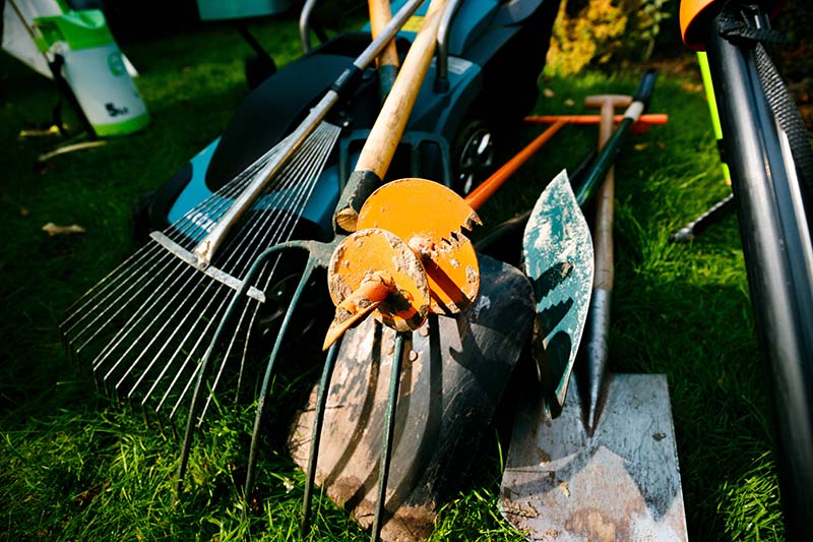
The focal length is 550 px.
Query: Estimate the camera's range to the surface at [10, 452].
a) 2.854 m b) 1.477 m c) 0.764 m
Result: c
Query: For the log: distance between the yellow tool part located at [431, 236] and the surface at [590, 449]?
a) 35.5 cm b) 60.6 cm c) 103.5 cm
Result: a
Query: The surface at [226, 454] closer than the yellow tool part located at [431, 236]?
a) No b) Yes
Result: a
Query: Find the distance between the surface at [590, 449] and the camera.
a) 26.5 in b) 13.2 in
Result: a
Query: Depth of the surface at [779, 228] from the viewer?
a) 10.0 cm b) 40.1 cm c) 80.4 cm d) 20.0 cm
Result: b
